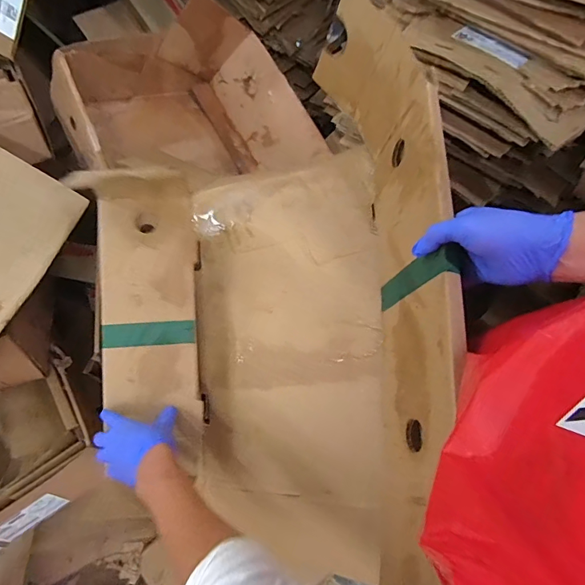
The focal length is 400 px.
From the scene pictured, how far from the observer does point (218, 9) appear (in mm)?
871

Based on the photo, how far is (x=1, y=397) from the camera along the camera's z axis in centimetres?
100.7

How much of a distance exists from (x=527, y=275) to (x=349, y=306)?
0.255m

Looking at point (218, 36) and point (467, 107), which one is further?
point (218, 36)

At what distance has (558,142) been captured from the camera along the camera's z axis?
2.232ft

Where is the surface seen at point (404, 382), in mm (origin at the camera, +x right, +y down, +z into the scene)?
(136, 111, 495)

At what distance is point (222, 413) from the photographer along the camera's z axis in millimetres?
690

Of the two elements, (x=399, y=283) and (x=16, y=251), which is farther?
(x=16, y=251)

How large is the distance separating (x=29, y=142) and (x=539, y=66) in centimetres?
95.9

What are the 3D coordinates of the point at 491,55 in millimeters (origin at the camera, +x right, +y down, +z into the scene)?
(330, -394, 725)

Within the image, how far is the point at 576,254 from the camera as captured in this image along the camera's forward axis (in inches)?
15.82

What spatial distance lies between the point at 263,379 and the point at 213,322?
0.152 m

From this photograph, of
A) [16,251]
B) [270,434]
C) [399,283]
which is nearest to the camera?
[399,283]

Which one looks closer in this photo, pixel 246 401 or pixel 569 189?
pixel 246 401

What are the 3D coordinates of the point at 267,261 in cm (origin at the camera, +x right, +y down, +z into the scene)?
(-4.6, -5.3, 70.2)

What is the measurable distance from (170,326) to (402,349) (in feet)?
1.243

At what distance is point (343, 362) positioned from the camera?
610mm

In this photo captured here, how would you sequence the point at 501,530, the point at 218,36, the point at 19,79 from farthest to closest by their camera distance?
the point at 218,36
the point at 19,79
the point at 501,530

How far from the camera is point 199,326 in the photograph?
0.749 meters

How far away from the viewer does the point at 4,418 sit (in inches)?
38.13

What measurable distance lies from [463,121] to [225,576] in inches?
30.66

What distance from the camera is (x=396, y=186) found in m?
0.594

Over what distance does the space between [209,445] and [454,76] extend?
2.516 ft
